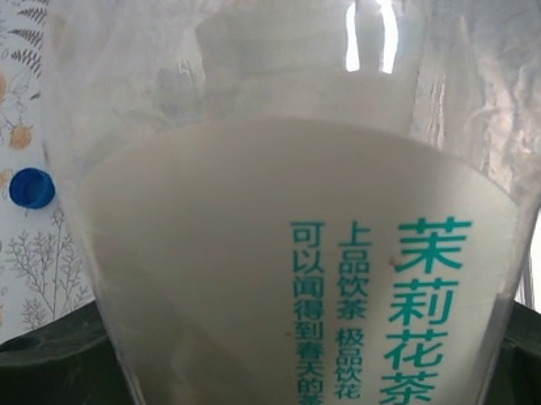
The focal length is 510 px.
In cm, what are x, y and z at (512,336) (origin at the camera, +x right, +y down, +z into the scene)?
(3.7, 2.0, 7.6)

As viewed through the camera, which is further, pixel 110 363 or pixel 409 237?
pixel 110 363

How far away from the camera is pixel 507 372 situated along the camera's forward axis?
67mm

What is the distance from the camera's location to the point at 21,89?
429mm

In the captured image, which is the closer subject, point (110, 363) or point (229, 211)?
point (229, 211)

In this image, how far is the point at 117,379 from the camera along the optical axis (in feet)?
0.263

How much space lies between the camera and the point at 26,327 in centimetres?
39.1

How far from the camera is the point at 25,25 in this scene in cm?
44.0

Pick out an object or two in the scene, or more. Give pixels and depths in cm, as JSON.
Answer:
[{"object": "loose blue cap", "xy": [28, 188], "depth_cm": 40.2}]

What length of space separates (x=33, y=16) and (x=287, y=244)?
0.474m

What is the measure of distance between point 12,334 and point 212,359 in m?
0.393

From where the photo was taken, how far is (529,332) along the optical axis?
0.255 feet

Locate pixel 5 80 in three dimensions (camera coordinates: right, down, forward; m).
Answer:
(-0.218, -0.101, 0.433)

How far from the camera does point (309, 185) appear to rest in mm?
41

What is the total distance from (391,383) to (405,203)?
2.0cm

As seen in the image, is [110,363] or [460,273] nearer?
[460,273]

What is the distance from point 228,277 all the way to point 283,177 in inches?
0.44

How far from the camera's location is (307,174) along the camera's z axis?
0.041 m
